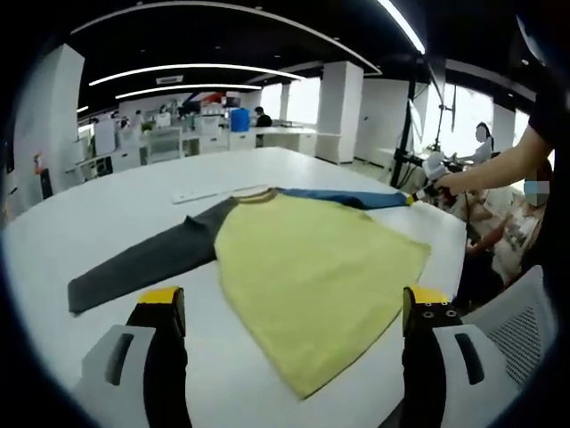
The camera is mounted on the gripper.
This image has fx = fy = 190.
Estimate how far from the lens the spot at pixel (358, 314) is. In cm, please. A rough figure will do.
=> Roughly 20 centimeters from the viewpoint.
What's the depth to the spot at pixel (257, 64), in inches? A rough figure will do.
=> 157 inches.
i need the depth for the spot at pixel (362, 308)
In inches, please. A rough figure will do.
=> Looks like 8 inches.
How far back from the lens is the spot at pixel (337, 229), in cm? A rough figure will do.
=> The spot at pixel (337, 229) sits about 37 centimeters away.
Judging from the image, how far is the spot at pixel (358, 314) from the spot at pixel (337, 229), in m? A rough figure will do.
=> Best guess: 0.19 meters.
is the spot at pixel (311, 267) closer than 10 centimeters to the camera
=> no
